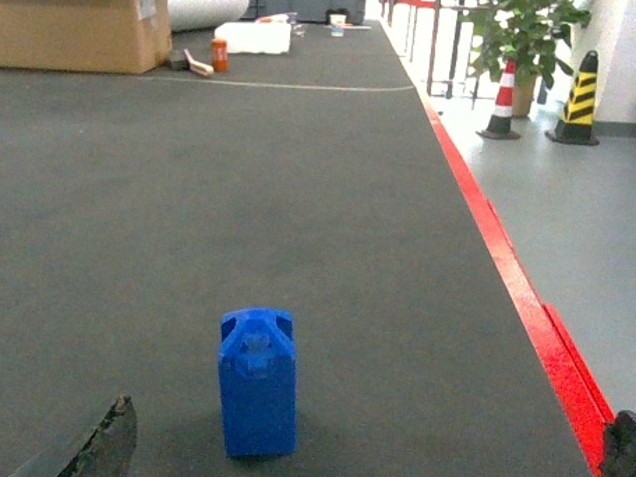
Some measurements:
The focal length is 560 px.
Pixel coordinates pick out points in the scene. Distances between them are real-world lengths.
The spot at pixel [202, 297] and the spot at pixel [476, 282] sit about 281 mm from each other.
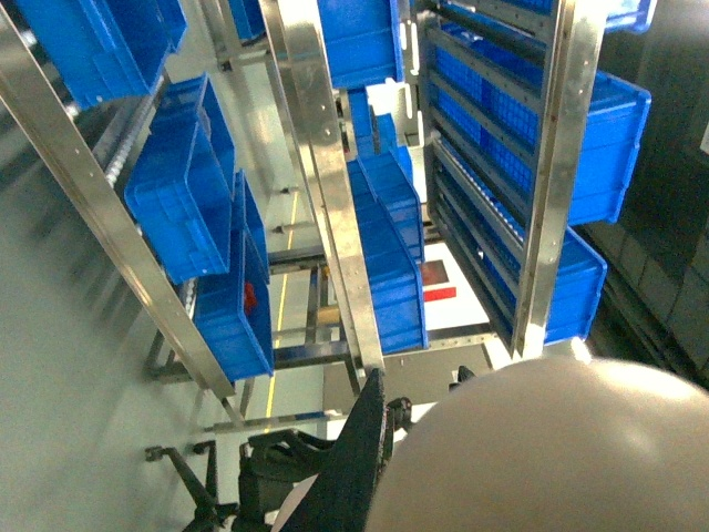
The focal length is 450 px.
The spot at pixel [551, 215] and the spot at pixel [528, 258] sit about 154 mm from each other.
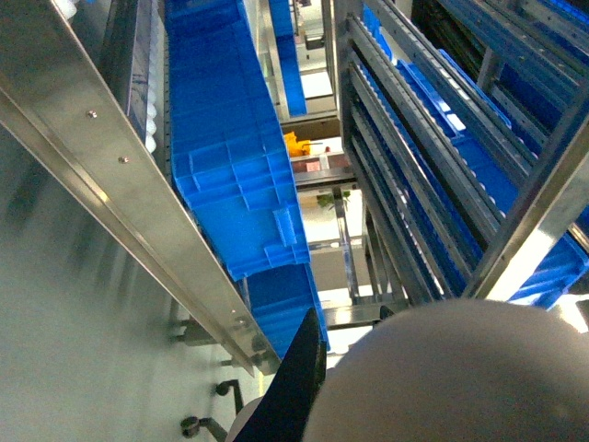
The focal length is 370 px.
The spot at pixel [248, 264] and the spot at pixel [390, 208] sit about 742 mm from each other.
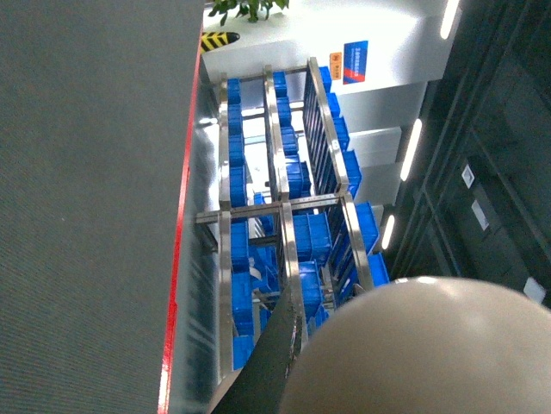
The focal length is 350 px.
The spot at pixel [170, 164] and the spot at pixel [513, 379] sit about 534 mm from each other.
